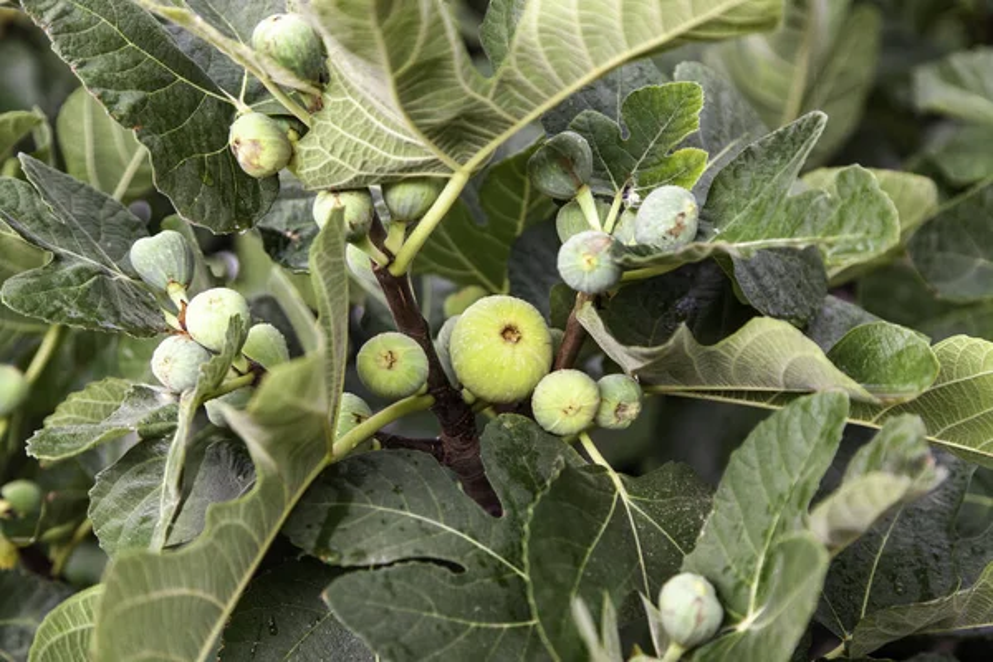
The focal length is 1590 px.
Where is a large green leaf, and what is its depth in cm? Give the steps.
Location: (242, 518)
Edge pixels: (133, 657), (338, 224)
Apparent size = sqrt((338 - 133)**2 + (657 - 224)**2) = 479 px
Real size ~ 15.5 cm
Distance from the camera = focal length * real size / apparent size = 1590 * 15.5 / 479 = 51.5 cm
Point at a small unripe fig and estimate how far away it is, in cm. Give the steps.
Location: (500, 348)
Edge pixels: (497, 402), (502, 295)
Apparent size = sqrt((502 - 497)**2 + (402 - 295)**2) = 107 px
Real size ~ 4.0 cm
Distance from the camera = focal length * real size / apparent size = 1590 * 4.0 / 107 = 59.4 cm
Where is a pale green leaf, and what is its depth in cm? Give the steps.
Location: (729, 361)
Edge pixels: (593, 338), (871, 394)
Apparent size = sqrt((871 - 593)**2 + (394 - 338)**2) = 284 px
Real size ~ 10.1 cm
Distance from the camera = focal length * real size / apparent size = 1590 * 10.1 / 284 = 56.5 cm
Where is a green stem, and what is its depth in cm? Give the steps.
Location: (429, 222)
Edge pixels: (393, 273), (465, 171)
Apparent size = sqrt((465 - 393)**2 + (273 - 171)**2) = 125 px
Real size ~ 4.6 cm
Distance from the camera = focal length * real size / apparent size = 1590 * 4.6 / 125 = 58.5 cm
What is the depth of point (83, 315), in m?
0.598
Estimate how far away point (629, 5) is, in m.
0.520
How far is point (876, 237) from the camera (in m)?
0.528
